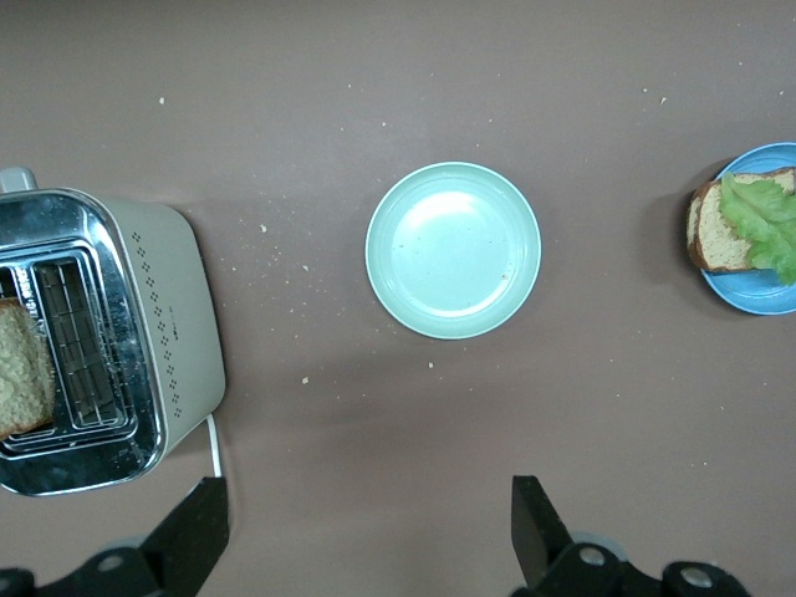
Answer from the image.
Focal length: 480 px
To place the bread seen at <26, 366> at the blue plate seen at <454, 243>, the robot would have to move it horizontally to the right in the image.
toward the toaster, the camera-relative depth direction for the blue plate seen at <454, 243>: closer
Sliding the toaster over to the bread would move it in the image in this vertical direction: down.
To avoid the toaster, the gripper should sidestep right.
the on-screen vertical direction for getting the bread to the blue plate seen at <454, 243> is up
